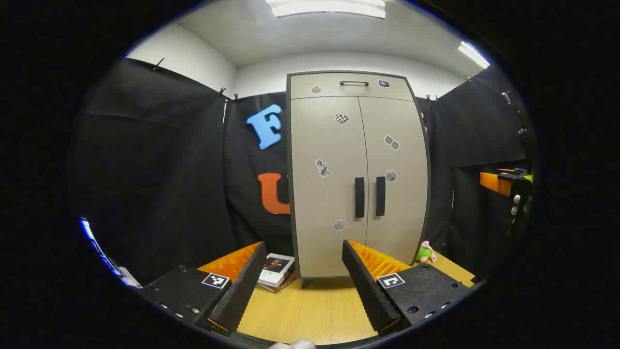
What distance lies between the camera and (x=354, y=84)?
49.7cm

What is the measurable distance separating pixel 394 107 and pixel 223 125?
1089mm

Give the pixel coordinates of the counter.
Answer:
(310, 315)

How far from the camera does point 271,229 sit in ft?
3.29

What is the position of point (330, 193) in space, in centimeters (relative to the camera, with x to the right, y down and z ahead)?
(7.6, 6.1, 50.8)

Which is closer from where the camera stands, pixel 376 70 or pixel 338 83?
pixel 338 83

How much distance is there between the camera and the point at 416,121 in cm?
47.8

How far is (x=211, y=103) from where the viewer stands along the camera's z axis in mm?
818

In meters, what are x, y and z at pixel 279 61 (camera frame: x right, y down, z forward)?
(-0.332, -1.523, 1.291)

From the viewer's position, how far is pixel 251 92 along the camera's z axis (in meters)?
1.29

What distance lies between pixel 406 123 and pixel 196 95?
1188 mm

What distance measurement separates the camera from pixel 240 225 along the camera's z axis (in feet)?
3.27

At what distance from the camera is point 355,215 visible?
0.49 metres

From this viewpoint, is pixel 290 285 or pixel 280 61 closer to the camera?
pixel 290 285

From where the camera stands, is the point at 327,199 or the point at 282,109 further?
the point at 282,109

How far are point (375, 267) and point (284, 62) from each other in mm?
1991

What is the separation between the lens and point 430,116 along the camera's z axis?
80.5 cm

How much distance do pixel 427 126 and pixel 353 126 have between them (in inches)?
31.83
